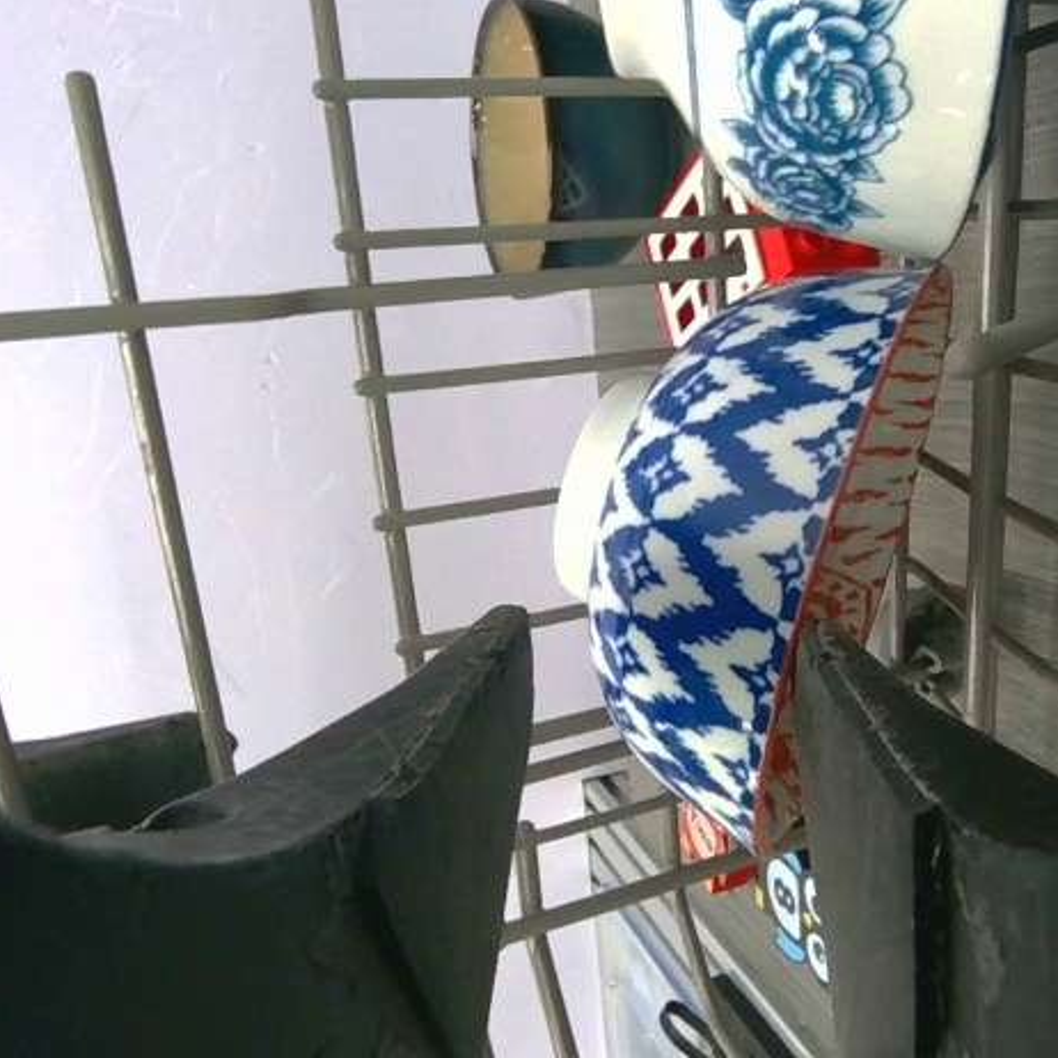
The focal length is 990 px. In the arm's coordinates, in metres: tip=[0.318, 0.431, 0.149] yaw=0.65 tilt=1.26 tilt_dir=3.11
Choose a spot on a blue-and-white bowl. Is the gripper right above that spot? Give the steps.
Blue-and-white bowl: at (754, 491)
Where the gripper would land: (669, 639)
Offset right in the picture ≈ 0.007 m
Offset up in the picture ≈ 0.024 m
Picture right, in the arm's axes = (cos(yaw), sin(yaw)) = (cos(0.65), sin(0.65)) = (0.796, 0.605)
Picture up, in the arm's axes = (-sin(yaw), cos(yaw)) = (-0.605, 0.796)
Move = offset right × picture right + offset up × picture up = 0.007 × (0.796, 0.605) + 0.024 × (-0.605, 0.796) = (-0.009, 0.023) m
New position = tip + move = (0.318, 0.431) + (-0.009, 0.023) = (0.309, 0.454) m
Distance to move = √((-0.009)² + 0.023²) = 0.025 m
Lined up (within 0.02 m)? 0.025 ≥ 0.02, so no
